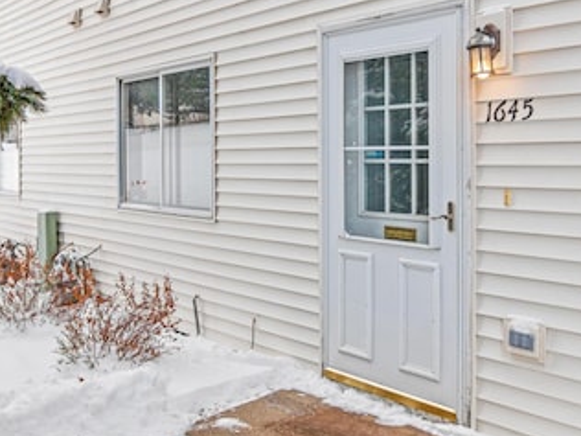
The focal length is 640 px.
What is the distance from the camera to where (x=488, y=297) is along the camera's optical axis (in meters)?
3.25

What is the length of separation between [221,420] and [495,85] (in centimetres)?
234

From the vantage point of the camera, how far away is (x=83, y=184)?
7.05 metres

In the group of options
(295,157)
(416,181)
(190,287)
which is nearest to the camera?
(416,181)

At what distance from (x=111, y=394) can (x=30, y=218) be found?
5.15m

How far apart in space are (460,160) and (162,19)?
339 centimetres

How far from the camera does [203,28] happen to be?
16.8 feet

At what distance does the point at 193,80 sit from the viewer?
17.6 ft

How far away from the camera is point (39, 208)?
313 inches

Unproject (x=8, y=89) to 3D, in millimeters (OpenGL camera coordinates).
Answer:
(-1591, 738, -3707)

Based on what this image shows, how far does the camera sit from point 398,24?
3.60 m

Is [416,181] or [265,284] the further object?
[265,284]

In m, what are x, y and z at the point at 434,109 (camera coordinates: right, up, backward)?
(0.79, 0.60, -3.42)

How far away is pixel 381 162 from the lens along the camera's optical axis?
3.81 metres

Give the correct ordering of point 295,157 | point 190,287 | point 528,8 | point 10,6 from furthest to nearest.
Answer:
point 10,6
point 190,287
point 295,157
point 528,8

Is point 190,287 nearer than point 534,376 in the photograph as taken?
No

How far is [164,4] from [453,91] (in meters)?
3.23

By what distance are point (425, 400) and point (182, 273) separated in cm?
263

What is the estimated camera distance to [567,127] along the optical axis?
2858mm

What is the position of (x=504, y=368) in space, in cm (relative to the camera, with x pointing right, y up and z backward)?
(107, -75, -320)

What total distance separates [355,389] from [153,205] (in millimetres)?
2844

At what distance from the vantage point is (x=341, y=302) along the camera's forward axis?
162 inches

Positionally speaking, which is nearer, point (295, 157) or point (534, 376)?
point (534, 376)
